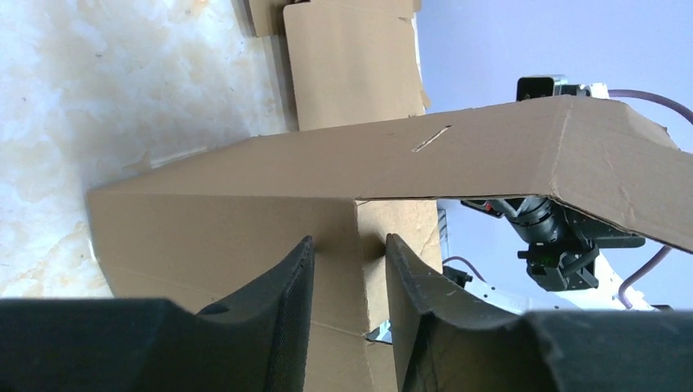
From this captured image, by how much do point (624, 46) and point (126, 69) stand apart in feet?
2.553

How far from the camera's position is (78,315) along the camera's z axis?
0.109ft

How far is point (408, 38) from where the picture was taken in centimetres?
69.1

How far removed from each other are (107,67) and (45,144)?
80 mm

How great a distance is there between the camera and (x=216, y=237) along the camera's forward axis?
185mm

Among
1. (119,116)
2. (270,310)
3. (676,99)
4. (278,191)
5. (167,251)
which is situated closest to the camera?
(270,310)

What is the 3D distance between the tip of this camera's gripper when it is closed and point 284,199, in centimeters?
3.4

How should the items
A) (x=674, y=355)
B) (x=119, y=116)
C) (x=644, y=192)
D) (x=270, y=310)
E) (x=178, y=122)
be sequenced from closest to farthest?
(x=674, y=355) → (x=270, y=310) → (x=644, y=192) → (x=119, y=116) → (x=178, y=122)

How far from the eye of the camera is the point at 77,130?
278 millimetres

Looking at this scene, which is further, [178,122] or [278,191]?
[178,122]

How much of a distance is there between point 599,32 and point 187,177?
75.4cm

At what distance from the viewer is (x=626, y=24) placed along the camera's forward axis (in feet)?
2.032

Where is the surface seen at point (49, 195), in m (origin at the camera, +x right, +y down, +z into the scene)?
(-0.231, 0.000, 0.266)

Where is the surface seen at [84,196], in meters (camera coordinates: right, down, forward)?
(-0.218, 0.000, 0.284)

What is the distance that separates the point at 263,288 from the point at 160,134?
302 mm

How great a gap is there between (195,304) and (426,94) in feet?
2.513

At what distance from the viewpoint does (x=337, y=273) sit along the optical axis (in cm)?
14.2

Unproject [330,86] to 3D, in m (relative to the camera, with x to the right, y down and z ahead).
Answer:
(-0.030, -0.153, 0.494)

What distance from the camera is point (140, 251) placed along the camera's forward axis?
0.790 ft

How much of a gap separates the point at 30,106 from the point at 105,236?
0.351 feet

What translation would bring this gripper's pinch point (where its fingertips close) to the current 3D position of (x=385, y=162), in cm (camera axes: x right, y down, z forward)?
(1.6, -3.5, 1.8)

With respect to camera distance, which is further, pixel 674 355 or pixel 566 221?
pixel 566 221

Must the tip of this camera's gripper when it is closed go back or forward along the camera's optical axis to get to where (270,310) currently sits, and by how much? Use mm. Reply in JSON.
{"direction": "back", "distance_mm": 75}

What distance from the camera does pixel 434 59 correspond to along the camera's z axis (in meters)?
0.821

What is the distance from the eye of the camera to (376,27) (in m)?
0.586

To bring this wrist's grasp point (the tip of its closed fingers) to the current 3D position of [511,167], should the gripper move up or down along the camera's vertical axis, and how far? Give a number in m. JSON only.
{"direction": "up", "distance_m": 0.030}

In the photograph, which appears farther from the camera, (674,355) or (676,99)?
(676,99)
